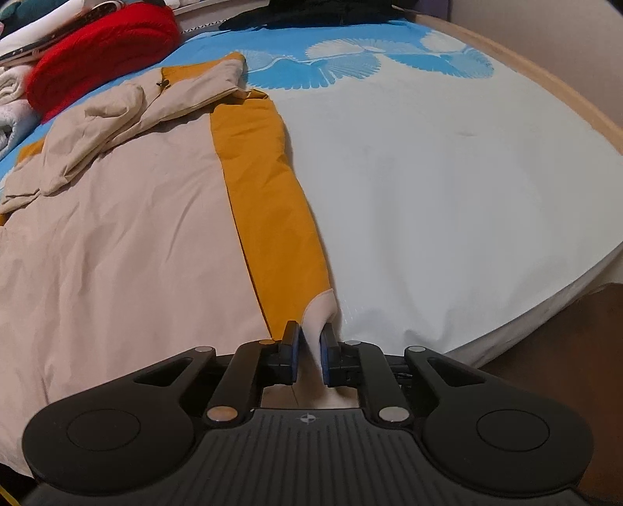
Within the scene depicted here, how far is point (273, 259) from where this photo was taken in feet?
0.631

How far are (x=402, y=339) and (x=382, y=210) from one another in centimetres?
11.3

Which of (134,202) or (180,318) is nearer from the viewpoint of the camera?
(180,318)

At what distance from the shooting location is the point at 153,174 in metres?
0.269

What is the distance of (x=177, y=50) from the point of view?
2.320ft

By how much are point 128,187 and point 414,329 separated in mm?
299

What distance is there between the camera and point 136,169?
280mm

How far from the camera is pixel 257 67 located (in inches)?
18.48

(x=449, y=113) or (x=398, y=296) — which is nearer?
(x=398, y=296)

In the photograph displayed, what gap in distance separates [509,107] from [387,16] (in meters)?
0.664

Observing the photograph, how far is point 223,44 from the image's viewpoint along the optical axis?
25.97 inches

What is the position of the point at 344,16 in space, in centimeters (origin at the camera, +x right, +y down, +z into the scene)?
(10.8, -76.0, 66.8)

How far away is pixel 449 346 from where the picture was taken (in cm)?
16.0

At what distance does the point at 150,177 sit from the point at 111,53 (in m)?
0.782

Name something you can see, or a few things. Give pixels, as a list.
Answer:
- pale cuff [321, 311]

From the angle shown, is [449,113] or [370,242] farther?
[449,113]

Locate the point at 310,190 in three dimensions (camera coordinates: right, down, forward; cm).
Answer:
(0.1, -6.3, 25.7)

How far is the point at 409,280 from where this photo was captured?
0.633 ft
